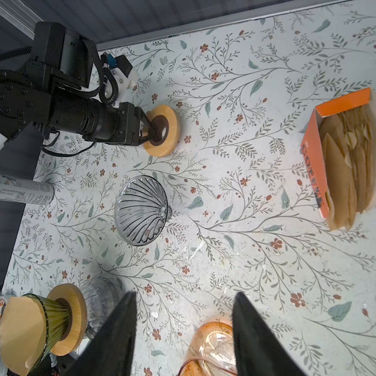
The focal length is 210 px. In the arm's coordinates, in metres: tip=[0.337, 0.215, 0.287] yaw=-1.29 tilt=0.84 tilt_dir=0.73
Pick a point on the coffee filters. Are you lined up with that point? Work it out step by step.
Coffee filters: at (346, 163)
Where the gripper would land, going straight down: (258, 260)
Error right in the image ≈ 0.112 m
Error up in the image ≈ 0.102 m
Image right, in the arm's axes = (cos(yaw), sin(yaw)) = (cos(-1.29), sin(-1.29)) = (0.277, -0.961)
Image up, in the arm's axes = (-sin(yaw), cos(yaw)) = (0.961, 0.277)
Move = error right · image right + error up · image up = 0.112 · (0.277, -0.961) + 0.102 · (0.961, 0.277) = (0.129, -0.079) m
Goal = tip + move = (0.337, 0.215) + (0.129, -0.079) = (0.466, 0.136) m
Length of the move = √(0.129² + (-0.079)²) = 0.151 m
Lined up (within 0.02 m)? 0.151 ≥ 0.02, so no
